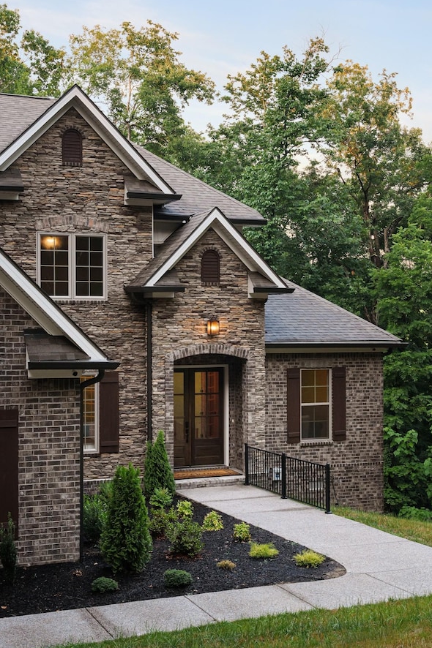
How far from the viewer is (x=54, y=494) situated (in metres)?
10.6

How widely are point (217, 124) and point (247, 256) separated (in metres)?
18.3

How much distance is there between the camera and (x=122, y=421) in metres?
16.7

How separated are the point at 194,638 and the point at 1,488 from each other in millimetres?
4074

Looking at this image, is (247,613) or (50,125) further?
(50,125)

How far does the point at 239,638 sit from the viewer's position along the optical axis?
733 centimetres

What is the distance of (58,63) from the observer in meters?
36.1

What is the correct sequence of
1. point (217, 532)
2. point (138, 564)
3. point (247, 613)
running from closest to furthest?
point (247, 613) < point (138, 564) < point (217, 532)

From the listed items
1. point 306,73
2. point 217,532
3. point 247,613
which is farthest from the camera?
point 306,73

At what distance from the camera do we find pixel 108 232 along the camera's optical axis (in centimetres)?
1665

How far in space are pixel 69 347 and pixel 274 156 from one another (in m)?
17.6

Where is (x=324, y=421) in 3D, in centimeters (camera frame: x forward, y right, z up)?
(1894, 275, -247)

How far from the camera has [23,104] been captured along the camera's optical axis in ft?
65.6

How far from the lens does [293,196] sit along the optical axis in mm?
26028

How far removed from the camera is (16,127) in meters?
18.4

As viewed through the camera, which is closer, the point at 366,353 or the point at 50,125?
the point at 50,125

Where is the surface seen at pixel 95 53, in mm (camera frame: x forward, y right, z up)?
(35911, -5794, 13016)

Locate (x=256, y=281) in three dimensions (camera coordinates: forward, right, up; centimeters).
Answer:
(1705, 93, 98)

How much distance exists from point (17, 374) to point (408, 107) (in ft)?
96.4

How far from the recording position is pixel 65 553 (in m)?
10.6

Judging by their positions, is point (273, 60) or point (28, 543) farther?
point (273, 60)

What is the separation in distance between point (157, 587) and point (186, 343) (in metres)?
7.73

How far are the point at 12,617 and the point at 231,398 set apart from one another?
1044cm
